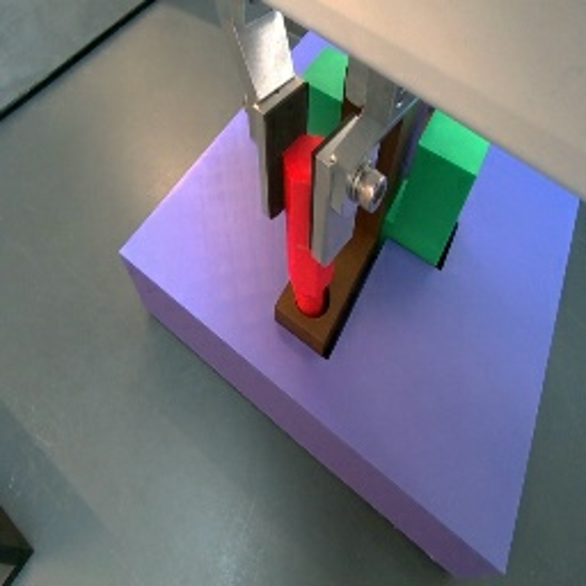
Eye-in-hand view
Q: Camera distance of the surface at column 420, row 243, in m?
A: 0.206 m.
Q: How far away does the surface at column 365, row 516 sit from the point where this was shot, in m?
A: 0.205 m.
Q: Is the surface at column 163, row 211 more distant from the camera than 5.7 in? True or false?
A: True.
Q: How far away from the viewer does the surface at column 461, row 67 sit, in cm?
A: 6.0 cm.
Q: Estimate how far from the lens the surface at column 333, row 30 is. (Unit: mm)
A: 73 mm.
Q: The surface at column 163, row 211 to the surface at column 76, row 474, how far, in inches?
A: 5.1 in.
